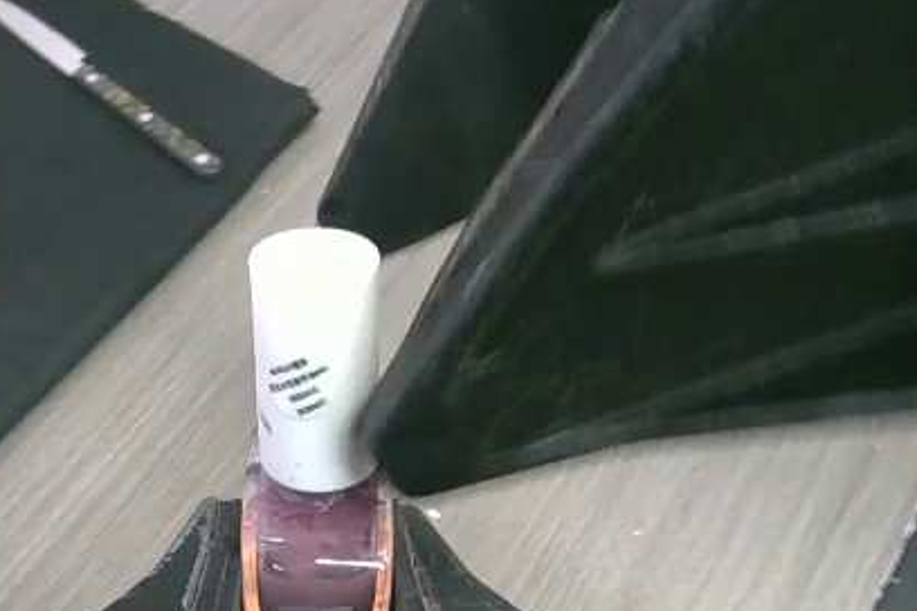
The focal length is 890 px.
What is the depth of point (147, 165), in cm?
48.4
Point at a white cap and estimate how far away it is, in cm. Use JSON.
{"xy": [311, 275], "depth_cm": 10.0}
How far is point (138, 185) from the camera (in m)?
0.478
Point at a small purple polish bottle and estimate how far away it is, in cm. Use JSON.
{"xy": [315, 493], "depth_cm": 11.5}
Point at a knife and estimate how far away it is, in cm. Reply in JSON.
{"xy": [46, 39], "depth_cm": 52.2}
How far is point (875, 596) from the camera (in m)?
0.406
